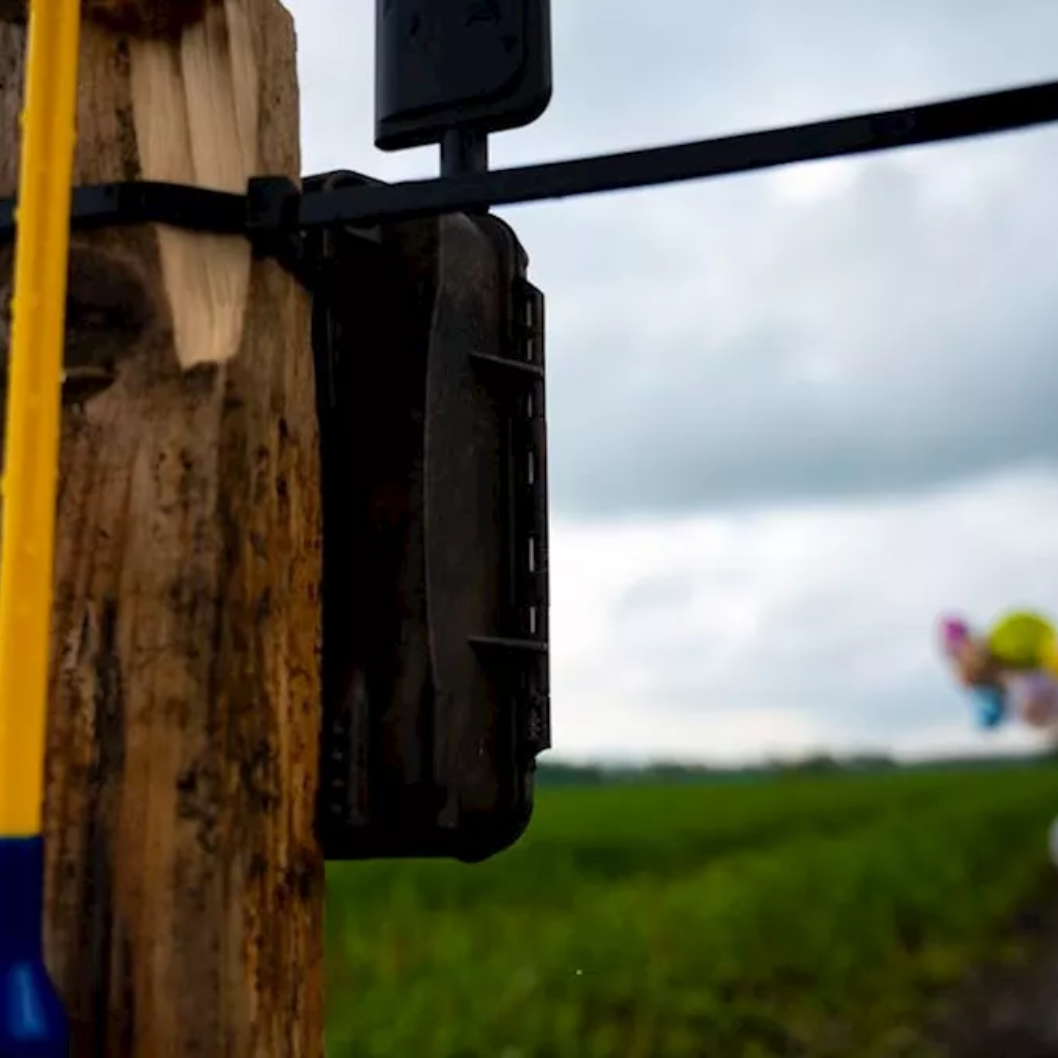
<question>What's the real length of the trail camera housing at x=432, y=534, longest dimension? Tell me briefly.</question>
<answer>Lengthwise, the trail camera housing at x=432, y=534 comes in at around 13.0 cm.</answer>
